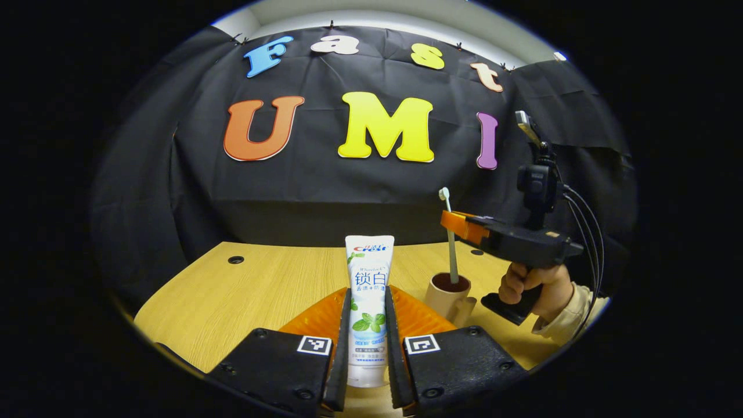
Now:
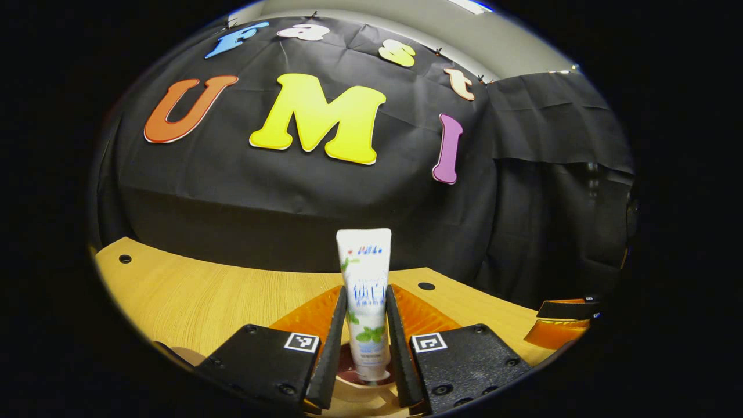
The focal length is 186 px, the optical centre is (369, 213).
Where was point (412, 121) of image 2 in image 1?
[456, 121]
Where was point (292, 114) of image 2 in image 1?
[366, 128]
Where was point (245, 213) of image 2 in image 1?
[345, 206]
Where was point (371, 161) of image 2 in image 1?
[431, 159]
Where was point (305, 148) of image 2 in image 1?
[382, 155]
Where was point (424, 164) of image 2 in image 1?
[470, 156]
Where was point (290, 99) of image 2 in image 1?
[360, 116]
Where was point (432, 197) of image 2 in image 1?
[479, 181]
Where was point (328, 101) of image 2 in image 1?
[390, 114]
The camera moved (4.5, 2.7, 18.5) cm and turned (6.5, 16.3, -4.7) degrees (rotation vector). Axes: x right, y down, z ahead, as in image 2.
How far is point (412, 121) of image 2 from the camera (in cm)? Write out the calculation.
In image 1: (456, 121)
Lens distortion: too large to triangulate
Estimated depth ~ 54.7 cm
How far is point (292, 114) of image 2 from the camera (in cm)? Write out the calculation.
In image 1: (366, 128)
Lens distortion: too large to triangulate
Estimated depth ~ 38.0 cm
